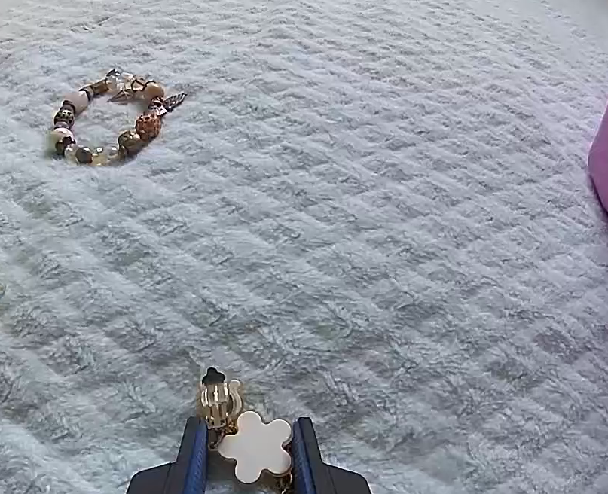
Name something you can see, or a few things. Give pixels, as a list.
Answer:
- gold chain bracelet (256, 446)

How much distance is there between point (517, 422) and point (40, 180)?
0.193 metres

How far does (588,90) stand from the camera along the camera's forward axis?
0.281 m

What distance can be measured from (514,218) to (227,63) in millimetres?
161

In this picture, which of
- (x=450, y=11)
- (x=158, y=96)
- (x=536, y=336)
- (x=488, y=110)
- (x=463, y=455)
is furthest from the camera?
(x=450, y=11)

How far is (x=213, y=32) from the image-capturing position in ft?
0.865

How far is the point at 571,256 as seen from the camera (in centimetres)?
16.5

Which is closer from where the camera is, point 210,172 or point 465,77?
point 210,172

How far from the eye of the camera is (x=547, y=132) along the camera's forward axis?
22.4 centimetres

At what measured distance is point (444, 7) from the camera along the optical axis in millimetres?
337

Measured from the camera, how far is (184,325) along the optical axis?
12.9cm

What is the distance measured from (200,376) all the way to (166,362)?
11mm

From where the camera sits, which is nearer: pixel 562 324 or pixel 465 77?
pixel 562 324

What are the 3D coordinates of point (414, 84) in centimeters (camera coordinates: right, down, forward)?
(6.0, -8.8, 23.5)

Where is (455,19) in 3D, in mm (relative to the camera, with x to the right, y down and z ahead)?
(122, -183, 321)

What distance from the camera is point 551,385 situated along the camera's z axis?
0.419 ft

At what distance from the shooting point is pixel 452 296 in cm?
14.5

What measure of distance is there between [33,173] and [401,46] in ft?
0.714
